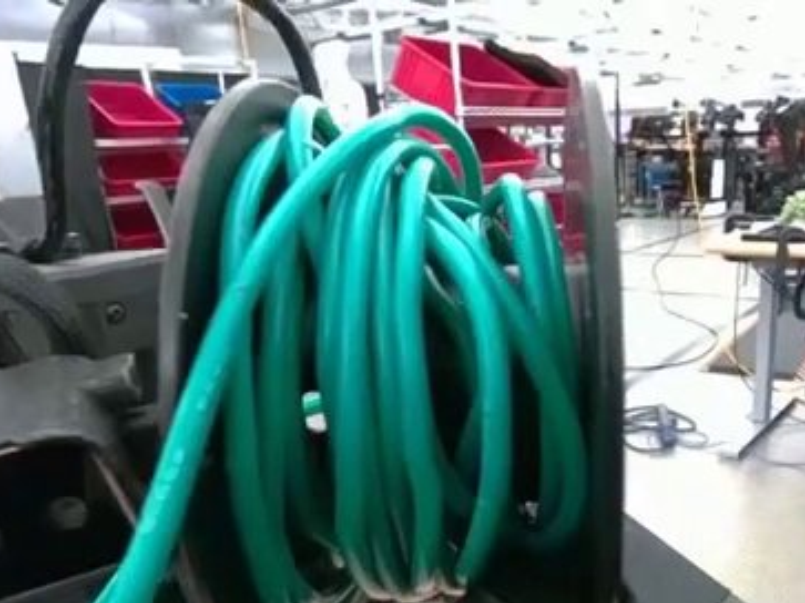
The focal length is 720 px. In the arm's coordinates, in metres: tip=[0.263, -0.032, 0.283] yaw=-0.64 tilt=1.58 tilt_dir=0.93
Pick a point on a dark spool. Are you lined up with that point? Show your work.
Dark spool: at (599, 377)
Spot straight below the gripper: (580, 525)
Offset right in the image ≈ 0.003 m
Offset up in the image ≈ -0.021 m (as if seen from straight overhead; perspective puts the point's pixel above the landing spot)
Image right, in the arm's axes = (cos(yaw), sin(yaw)) = (cos(-0.64), sin(-0.64)) = (0.802, -0.597)
Image up, in the arm's axes = (-sin(yaw), cos(yaw)) = (0.597, 0.802)
Move = offset right * image right + offset up * image up = 0.003 * (0.802, -0.597) + (-0.021) * (0.597, 0.802) = (-0.010, -0.019) m
New position = tip + move = (0.263, -0.032) + (-0.010, -0.019) = (0.253, -0.051) m
Distance to move = sqrt((-0.010)^2 + (-0.019)^2) = 0.021 m
Lined up (within 0.02 m)? 0.021 >= 0.02, so no
